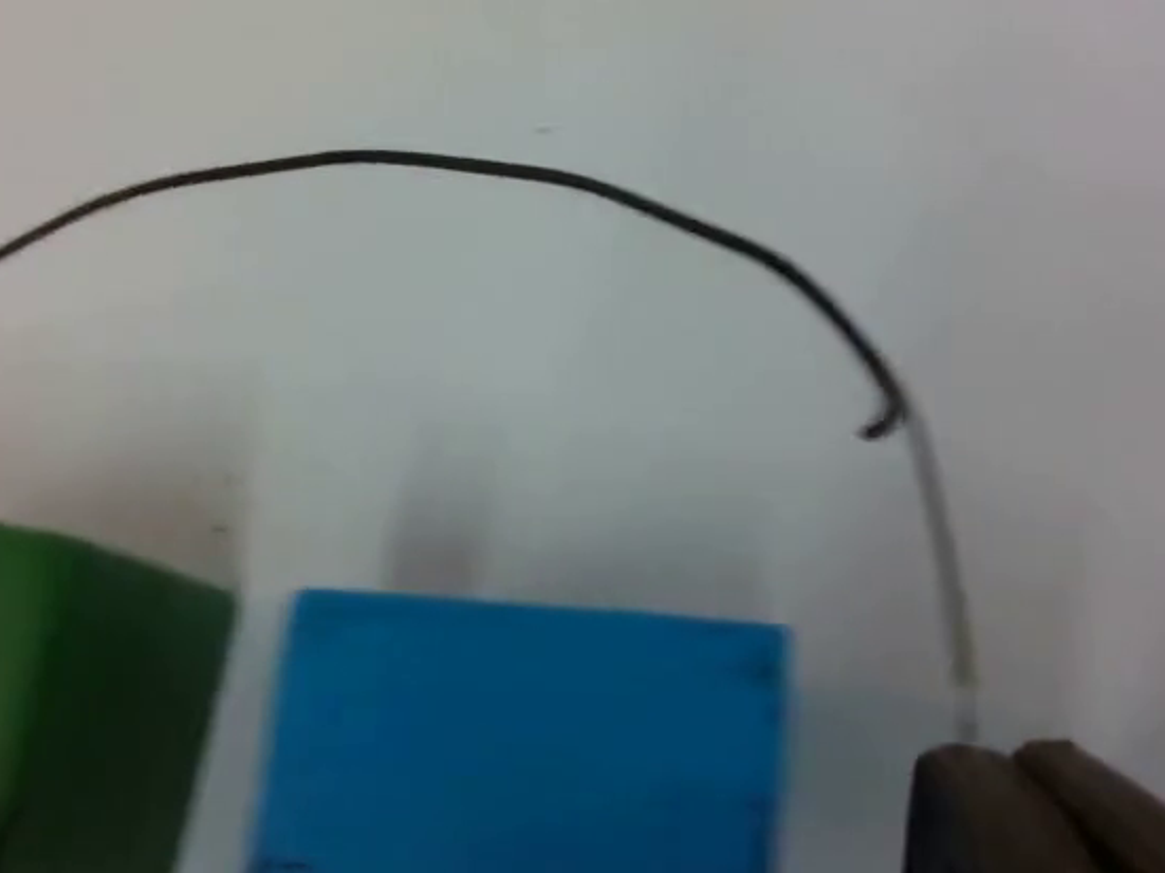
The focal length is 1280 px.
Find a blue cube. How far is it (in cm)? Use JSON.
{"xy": [504, 783], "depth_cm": 12.0}
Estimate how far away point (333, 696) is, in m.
0.125
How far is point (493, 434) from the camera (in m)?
0.184
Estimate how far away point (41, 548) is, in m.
0.135
